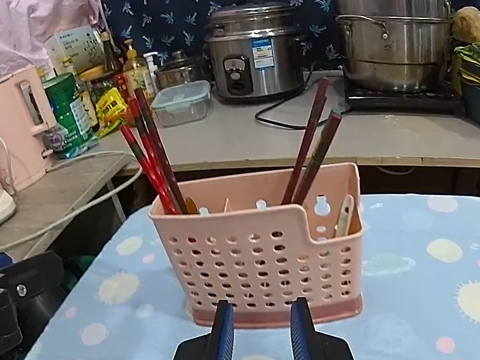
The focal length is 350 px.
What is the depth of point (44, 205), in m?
0.540
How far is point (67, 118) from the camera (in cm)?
73.0
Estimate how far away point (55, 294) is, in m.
0.608
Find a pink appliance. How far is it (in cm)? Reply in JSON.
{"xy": [12, 113], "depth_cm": 55.9}
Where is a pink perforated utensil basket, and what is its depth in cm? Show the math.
Position in the image: (260, 255)
Edge pixels: (170, 260), (361, 239)
Size in the image = sqrt((361 - 170)**2 + (260 - 239)**2) = 192 px
Physical size ~ 17.8 cm
Depth = focal length * physical size / size in the image = 350 * 17.8 / 192 = 32.4 cm
